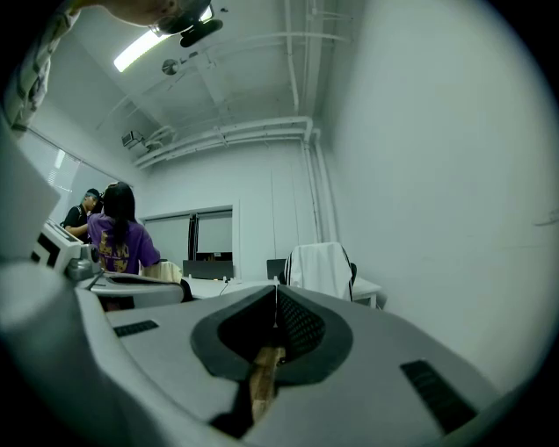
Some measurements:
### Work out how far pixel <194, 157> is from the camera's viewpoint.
Approximately 2.035 meters.

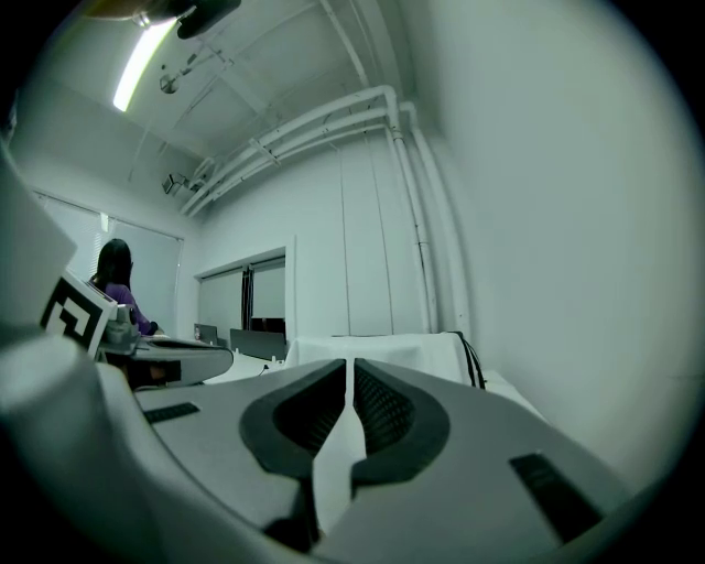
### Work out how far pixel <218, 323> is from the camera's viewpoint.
Approximately 1.888 meters.

